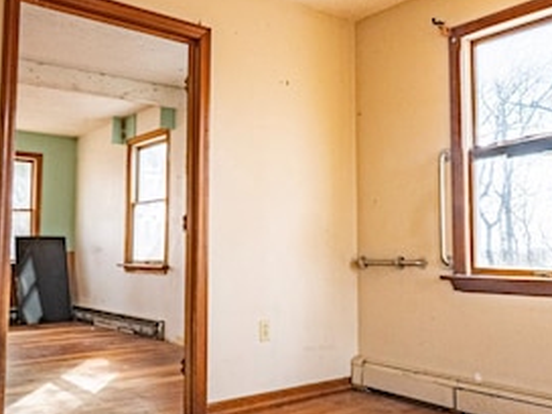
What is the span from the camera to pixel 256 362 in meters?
3.11

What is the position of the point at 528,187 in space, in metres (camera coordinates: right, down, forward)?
(1.24, -0.09, 2.85)

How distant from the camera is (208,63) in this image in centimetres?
300

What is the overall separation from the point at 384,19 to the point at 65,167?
17.2 feet

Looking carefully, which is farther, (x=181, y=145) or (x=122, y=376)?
(x=181, y=145)

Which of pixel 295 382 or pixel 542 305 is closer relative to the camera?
pixel 542 305

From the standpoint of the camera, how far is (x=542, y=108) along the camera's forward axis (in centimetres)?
282

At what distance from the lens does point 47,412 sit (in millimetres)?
2918

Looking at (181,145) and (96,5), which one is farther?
(181,145)

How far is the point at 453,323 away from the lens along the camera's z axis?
121 inches

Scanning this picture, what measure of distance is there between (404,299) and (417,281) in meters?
0.14

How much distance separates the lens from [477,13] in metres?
3.05

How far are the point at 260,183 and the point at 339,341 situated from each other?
1.12 m

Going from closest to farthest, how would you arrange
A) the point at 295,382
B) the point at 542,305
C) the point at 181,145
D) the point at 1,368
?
the point at 1,368
the point at 542,305
the point at 295,382
the point at 181,145

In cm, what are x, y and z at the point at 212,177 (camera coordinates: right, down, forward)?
(-35, -16, 300)

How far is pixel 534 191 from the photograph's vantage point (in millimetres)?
2822

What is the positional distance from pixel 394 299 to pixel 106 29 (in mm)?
2694

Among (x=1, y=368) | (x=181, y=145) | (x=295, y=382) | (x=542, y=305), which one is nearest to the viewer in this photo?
(x=1, y=368)

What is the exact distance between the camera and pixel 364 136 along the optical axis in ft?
11.9

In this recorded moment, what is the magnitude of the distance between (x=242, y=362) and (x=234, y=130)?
126cm

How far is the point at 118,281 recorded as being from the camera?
6334 millimetres

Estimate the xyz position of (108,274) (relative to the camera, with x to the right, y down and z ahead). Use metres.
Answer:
(-1.97, 0.80, 6.55)

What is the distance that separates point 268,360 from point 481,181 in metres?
1.51
